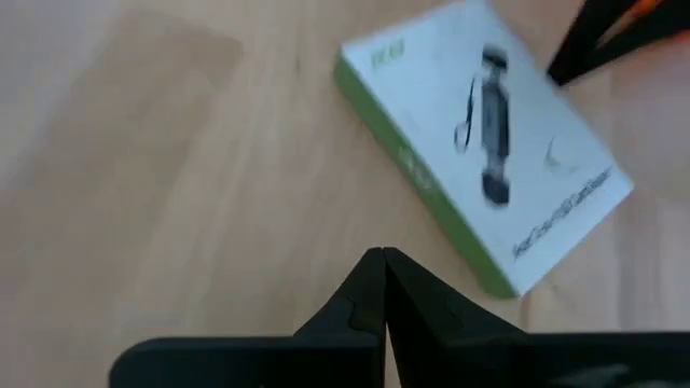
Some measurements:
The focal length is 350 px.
Estimate, in the real 3D scene, the distance from point (x=156, y=139) to point (x=312, y=163).
1) 10.5 centimetres 2) 5.5 centimetres 3) 2.9 centimetres
2
Estimate, in the real 3D scene, the distance from point (x=313, y=305) to point (x=554, y=120).
1) 52.1 centimetres 2) 12.6 centimetres 3) 6.2 centimetres 4) 25.6 centimetres
2
Estimate, in the real 3D scene, the distance from point (x=550, y=315) to point (x=271, y=272).
1) 11.0 centimetres 2) 5.8 centimetres
1
Seen from the camera, which is farther off, point (x=550, y=315) or point (x=313, y=305)?
1) point (x=313, y=305) 2) point (x=550, y=315)
2
Where along the depth axis is point (x=251, y=294), counting from the camera?
1) 23.0 centimetres 2) 46.4 centimetres 3) 5.6 centimetres 4) 11.4 centimetres
4
Is point (x=271, y=272) more than 7.9 centimetres from where the picture was taken?
1) Yes 2) No
1
am i right that point (x=156, y=139) is further from camera than point (x=554, y=120)
1) No 2) Yes
1
